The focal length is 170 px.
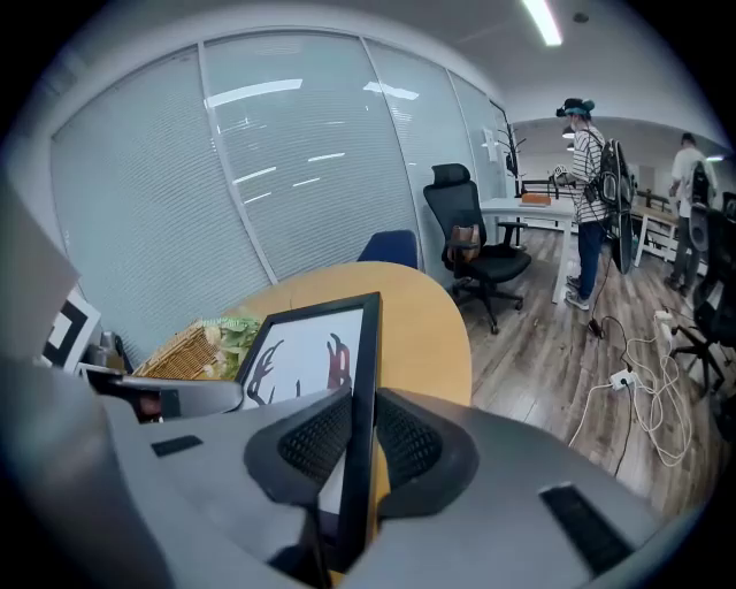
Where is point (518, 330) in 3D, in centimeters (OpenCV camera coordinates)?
(103.6, 22.1, 97.4)

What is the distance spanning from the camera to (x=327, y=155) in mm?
763

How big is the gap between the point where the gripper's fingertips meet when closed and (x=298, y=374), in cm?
6.0

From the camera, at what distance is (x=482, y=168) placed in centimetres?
151.2

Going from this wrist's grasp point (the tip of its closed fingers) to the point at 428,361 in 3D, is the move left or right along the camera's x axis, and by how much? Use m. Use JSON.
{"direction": "right", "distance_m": 0.085}

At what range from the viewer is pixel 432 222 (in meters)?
1.30

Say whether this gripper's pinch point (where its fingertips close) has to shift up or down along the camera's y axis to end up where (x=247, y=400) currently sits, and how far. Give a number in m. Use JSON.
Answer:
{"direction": "down", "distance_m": 0.037}

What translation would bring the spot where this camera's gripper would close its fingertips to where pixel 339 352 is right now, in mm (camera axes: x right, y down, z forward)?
(-15, -13, 20)

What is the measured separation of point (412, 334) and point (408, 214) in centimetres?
112.6

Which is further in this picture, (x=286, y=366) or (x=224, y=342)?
(x=224, y=342)

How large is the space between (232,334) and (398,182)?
4.030 ft

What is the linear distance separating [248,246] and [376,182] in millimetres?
819

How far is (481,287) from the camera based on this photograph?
3.981 feet

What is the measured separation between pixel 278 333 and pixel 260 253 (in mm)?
767

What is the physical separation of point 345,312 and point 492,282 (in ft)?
3.54

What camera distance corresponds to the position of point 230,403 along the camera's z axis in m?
0.11

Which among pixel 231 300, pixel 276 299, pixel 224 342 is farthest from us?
pixel 231 300

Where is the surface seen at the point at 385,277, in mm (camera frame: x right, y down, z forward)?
(49, -60, 492)

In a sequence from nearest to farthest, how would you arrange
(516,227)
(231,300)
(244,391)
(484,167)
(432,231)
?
(244,391), (231,300), (516,227), (432,231), (484,167)

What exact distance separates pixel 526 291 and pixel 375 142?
1.71m

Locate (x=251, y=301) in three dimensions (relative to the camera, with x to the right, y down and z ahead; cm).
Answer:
(-52.8, 1.4, 69.4)

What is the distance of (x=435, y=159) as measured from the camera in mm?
1136

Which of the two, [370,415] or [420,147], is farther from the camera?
[420,147]

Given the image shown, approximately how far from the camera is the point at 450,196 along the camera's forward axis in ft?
3.66

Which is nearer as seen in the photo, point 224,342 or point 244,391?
point 244,391

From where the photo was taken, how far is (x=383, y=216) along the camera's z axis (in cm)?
105.4

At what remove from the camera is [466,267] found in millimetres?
1050
